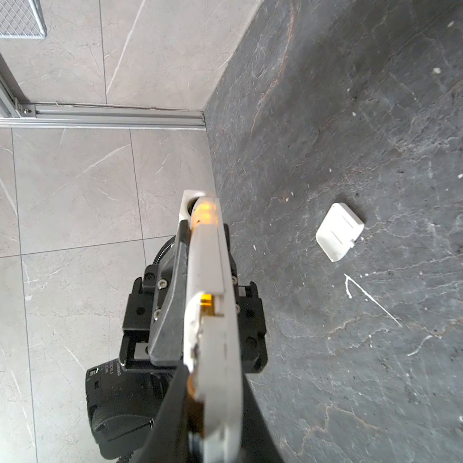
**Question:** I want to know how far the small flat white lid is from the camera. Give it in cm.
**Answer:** 29.0 centimeters.

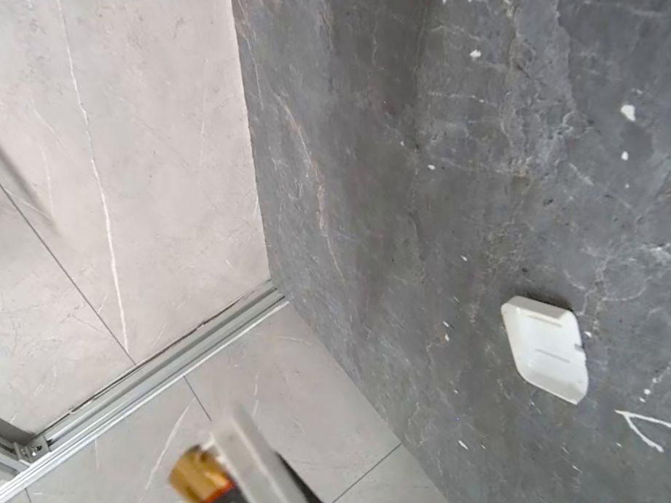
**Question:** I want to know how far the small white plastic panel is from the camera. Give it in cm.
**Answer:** 26.6 centimeters.

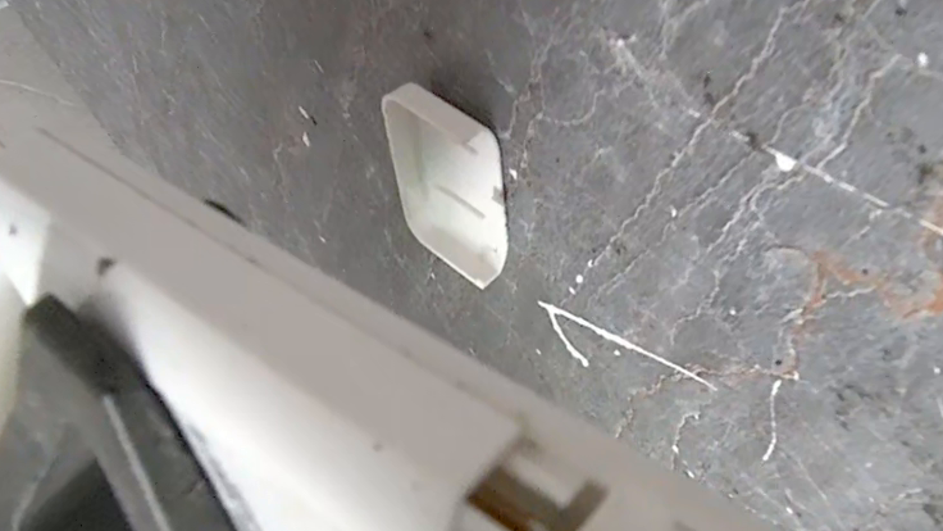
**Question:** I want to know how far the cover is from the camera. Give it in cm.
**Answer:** 26.8 centimeters.

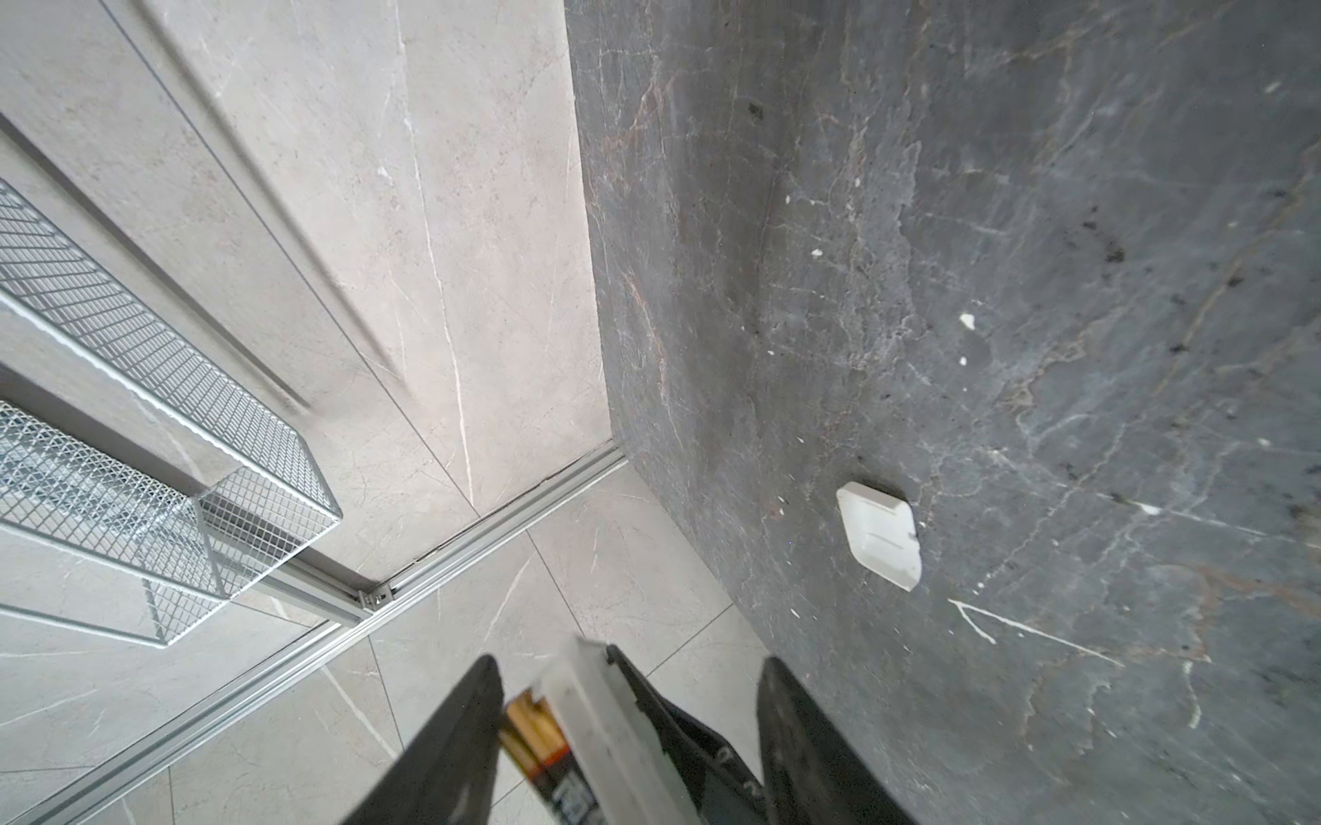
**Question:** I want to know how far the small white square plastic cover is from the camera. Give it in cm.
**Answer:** 25.8 centimeters.

